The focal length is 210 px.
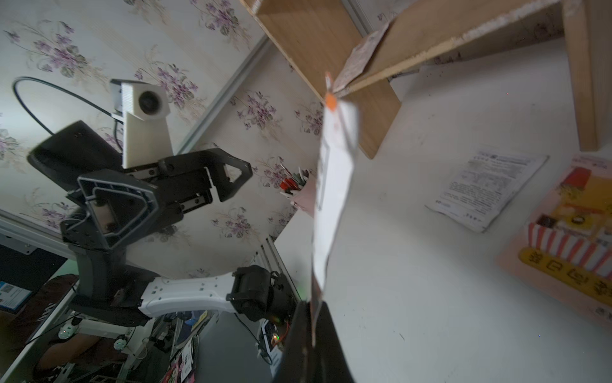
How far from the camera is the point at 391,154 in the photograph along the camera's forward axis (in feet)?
1.829

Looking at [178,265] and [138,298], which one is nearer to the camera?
[138,298]

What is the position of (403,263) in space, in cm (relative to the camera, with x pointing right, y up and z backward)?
(16.9, -12.1, -38.0)

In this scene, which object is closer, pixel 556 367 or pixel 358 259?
pixel 556 367

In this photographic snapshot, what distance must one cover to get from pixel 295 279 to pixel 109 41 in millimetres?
707

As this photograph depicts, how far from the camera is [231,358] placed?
560 mm

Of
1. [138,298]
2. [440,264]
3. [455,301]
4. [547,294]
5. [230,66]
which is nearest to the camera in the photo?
[547,294]

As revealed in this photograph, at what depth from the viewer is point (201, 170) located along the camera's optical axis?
0.270 m

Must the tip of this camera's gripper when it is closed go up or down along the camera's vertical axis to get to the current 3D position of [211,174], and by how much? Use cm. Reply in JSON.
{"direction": "up", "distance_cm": 7.0}

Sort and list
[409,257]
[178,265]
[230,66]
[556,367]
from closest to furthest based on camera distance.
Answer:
1. [556,367]
2. [409,257]
3. [230,66]
4. [178,265]

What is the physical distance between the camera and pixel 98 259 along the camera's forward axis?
0.352 metres

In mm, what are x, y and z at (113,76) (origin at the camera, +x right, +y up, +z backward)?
(-484, 263, -532)

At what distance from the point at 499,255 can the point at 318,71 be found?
0.456 meters

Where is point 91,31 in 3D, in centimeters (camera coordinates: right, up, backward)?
(-50.3, 34.3, -49.7)

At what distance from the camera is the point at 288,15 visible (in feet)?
1.451

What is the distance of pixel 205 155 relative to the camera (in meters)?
0.268

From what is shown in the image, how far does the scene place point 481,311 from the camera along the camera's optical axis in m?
0.274

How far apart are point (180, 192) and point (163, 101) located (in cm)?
9.4

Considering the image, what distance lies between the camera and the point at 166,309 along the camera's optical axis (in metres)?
0.444

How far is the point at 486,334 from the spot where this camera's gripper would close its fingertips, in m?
0.294

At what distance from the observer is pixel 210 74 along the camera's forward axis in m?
0.616

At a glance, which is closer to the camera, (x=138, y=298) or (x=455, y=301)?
(x=455, y=301)

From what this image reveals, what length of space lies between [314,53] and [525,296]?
0.522 meters

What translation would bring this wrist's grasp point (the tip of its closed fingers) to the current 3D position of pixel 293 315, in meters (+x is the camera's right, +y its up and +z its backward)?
(-0.034, -0.213, -0.391)

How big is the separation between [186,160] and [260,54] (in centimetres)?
50.0

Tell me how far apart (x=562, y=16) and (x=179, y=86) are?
0.875m

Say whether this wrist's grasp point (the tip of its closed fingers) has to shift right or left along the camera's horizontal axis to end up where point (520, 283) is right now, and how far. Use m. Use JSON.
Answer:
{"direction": "right", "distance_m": 0.260}
